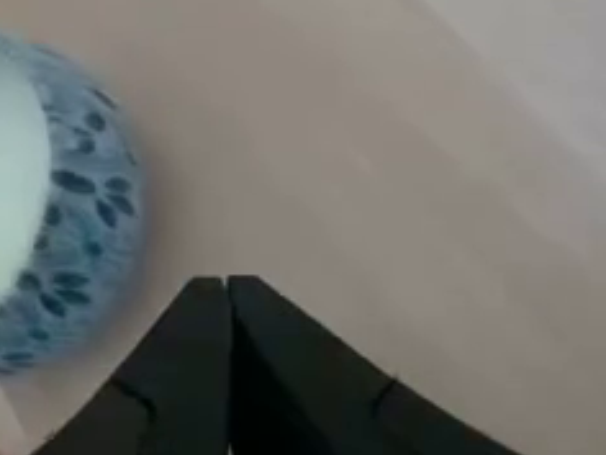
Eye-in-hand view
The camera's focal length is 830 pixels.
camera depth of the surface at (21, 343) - 13.3 cm
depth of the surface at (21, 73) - 13.3 cm
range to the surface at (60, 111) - 12.9 cm
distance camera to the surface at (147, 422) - 6.6 cm
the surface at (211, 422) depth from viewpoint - 6.8 cm
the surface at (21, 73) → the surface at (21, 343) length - 4.5 cm
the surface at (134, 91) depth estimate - 16.2 cm
